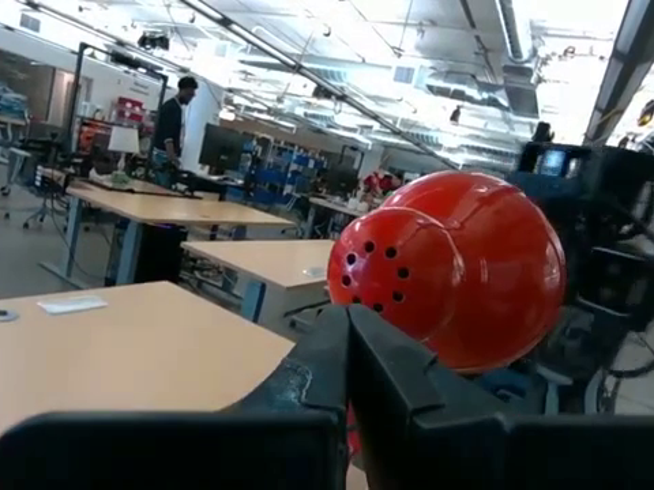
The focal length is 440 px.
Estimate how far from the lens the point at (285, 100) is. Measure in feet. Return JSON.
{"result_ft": 18.7}
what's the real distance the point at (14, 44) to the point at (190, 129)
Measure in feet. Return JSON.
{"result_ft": 8.7}
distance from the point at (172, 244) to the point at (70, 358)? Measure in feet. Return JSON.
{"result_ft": 7.9}
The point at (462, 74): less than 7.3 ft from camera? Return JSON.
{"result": false}
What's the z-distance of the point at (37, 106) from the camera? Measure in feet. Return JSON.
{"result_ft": 17.3}
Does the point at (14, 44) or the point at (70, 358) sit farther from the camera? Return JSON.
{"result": "point at (14, 44)"}
